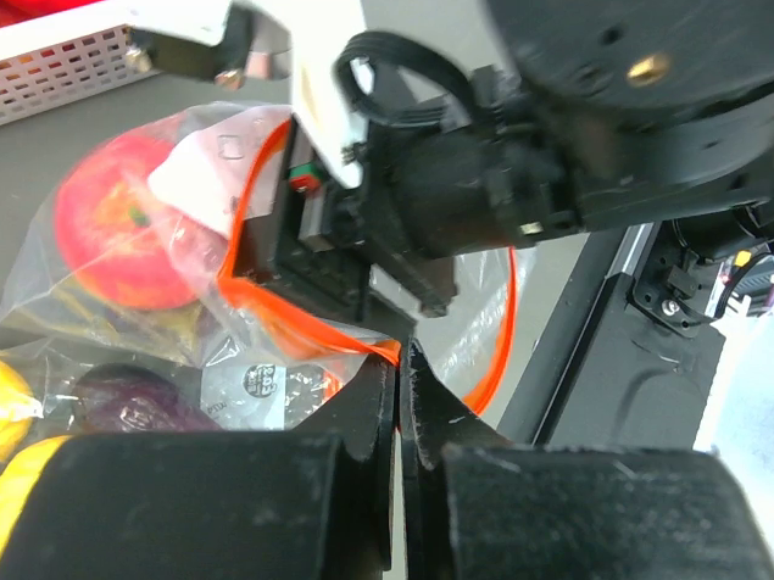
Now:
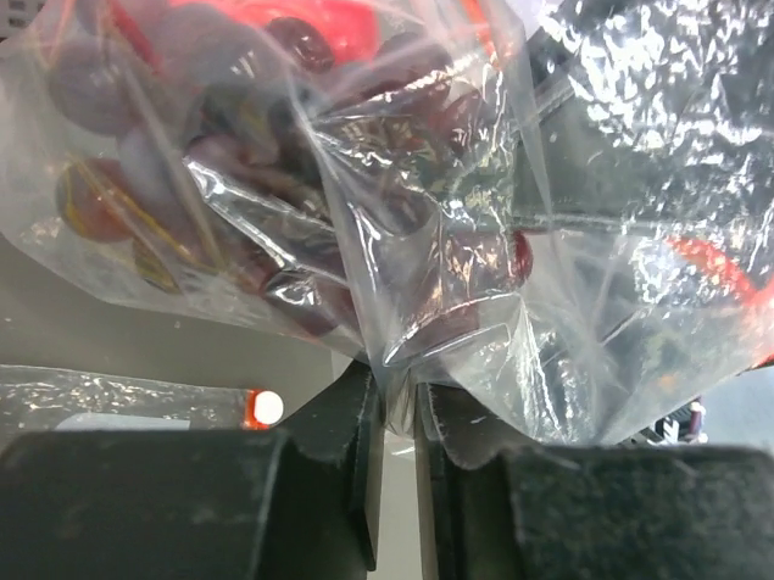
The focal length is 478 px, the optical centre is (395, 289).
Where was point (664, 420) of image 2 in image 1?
[730, 297]
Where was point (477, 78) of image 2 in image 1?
[351, 180]
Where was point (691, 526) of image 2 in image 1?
on the gripper
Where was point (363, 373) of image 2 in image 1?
on the gripper
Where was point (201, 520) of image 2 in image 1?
on the gripper
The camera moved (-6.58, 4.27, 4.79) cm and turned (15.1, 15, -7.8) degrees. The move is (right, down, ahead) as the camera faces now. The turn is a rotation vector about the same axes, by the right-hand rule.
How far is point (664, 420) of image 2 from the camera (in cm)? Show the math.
Match in image 1: (730, 297)
Lens distortion: small
With the camera's turn undone = (730, 297) rotated by (-15.1, -15, 7.8) degrees = (568, 452)
Parallax in x = 568 - 664 = -96 px
Pixels from centre = 568 - 395 = 173 px
Depth = (focal length × move right - pixels from centre × move ahead) / parallax = (478 × (-6.58) - 173 × 4.79) / (-96) = (-3145.24 - 828.67) / (-96) = -3973.91 / (-96) = 41.4 cm
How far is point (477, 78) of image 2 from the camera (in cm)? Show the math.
Match in image 1: (351, 180)
Lens distortion: small
With the camera's turn undone = (351, 180) rotated by (-15.1, -15, 7.8) degrees = (229, 292)
Parallax in x = 229 - 477 = -248 px
Pixels from centre = 229 - 395 = -166 px
Depth = (focal length × move right - pixels from centre × move ahead) / parallax = (478 × (-6.58) - (-166) × 4.79) / (-248) = (-3145.24 - (-795.14)) / (-248) = -2350.1 / (-248) = 9.5 cm
